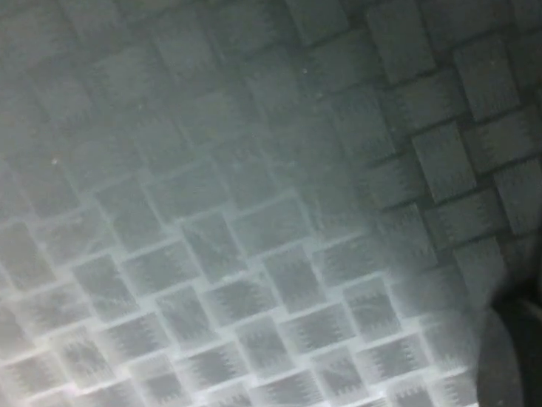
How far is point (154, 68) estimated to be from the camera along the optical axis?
11.2 cm

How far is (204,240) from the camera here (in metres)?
0.122

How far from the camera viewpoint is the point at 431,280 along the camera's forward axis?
12.0cm

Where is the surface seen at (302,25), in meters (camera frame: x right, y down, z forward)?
(0.005, -0.029, 0.108)

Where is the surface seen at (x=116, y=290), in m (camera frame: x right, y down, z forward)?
(-0.029, 0.016, 0.126)

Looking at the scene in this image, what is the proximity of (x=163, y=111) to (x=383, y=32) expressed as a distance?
3.9 cm

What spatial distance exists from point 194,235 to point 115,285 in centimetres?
1.8

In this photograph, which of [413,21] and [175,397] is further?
[175,397]

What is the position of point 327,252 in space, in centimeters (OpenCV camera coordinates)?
(1.0, 0.9, 12.1)

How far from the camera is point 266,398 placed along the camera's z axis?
0.435ft

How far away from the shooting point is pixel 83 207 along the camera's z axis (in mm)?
121

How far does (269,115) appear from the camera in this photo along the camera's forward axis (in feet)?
0.373

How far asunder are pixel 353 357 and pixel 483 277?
0.029 meters

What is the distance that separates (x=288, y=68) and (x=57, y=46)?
3.8cm

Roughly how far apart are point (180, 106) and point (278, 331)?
0.046 meters

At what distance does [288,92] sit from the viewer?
0.112 metres

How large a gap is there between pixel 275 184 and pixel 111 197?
29 millimetres

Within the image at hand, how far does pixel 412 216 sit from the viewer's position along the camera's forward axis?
0.118 m

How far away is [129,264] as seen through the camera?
0.408 ft
